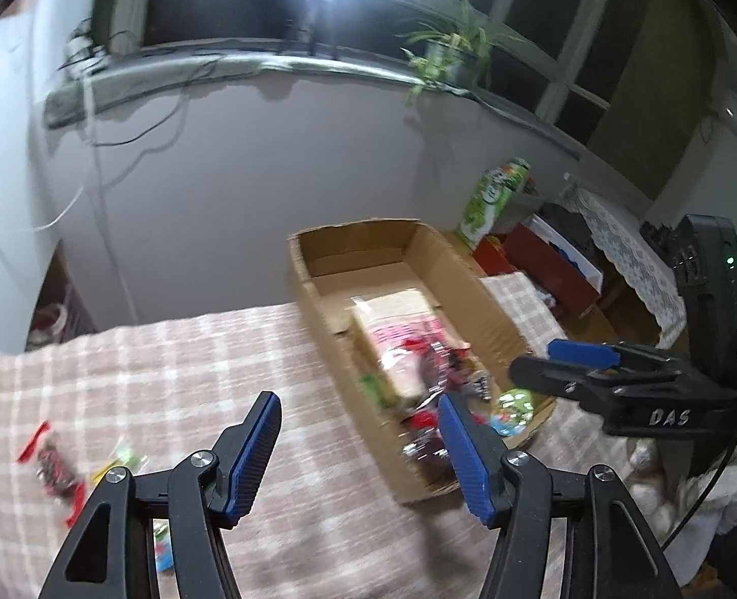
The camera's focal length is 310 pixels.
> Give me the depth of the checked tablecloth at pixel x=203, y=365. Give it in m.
approximately 0.24 m
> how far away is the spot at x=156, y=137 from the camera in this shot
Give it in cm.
approximately 42 cm
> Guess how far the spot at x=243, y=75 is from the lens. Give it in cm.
approximately 41 cm
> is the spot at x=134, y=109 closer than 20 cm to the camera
no
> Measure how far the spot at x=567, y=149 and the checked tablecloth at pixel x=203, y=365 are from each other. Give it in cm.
approximately 121 cm
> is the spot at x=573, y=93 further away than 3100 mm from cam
no
